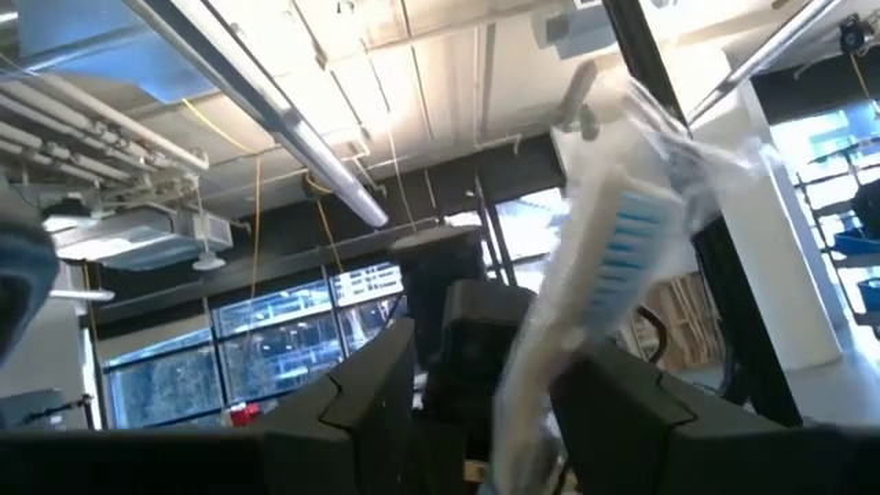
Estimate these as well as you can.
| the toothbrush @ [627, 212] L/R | Right. |
